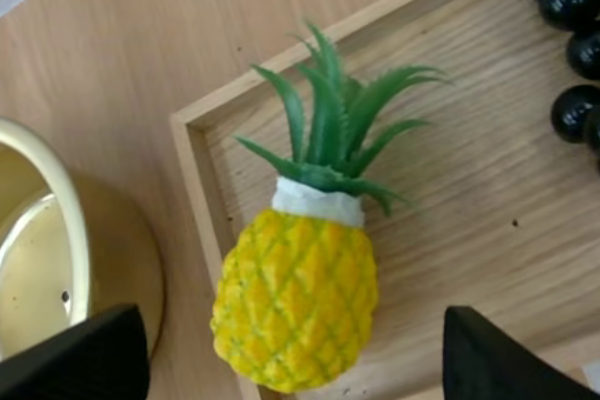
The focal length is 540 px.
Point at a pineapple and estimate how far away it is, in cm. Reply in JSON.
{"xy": [297, 300], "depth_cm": 17.6}
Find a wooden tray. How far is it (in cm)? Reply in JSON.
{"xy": [513, 231], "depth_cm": 21.2}
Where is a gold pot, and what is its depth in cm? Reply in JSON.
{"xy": [24, 247], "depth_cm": 30.3}
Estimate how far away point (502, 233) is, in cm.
21.3
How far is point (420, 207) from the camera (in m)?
0.228
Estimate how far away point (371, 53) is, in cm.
24.4
